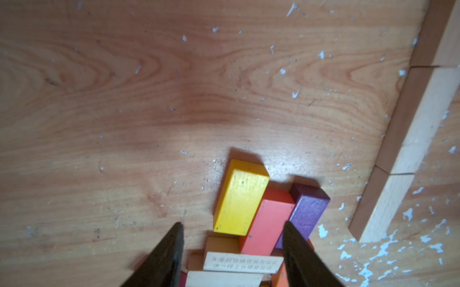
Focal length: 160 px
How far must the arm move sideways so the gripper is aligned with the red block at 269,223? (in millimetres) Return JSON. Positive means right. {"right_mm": 31}
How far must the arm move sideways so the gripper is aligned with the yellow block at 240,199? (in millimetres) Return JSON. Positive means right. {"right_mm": 6}
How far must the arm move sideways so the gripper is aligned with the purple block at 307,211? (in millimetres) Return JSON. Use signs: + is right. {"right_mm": 63}
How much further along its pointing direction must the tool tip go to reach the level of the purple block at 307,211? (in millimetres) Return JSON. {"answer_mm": 33}
